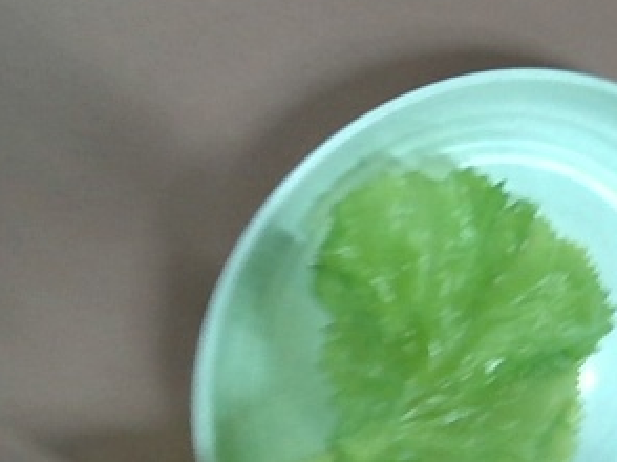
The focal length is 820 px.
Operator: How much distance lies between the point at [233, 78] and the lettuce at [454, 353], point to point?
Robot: The point at [233, 78] and the lettuce at [454, 353] are 10.3 cm apart.
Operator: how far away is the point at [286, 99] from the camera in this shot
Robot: Seen from the camera, the point at [286, 99] lies at a depth of 24.5 cm.
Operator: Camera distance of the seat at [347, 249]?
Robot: I'd need a view that shows the seat, and this one doesn't.
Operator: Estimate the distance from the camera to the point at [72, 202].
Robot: From the lens, the point at [72, 202] is about 24.2 cm away.
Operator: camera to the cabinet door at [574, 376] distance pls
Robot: No cabinet door in view, so I can't say.
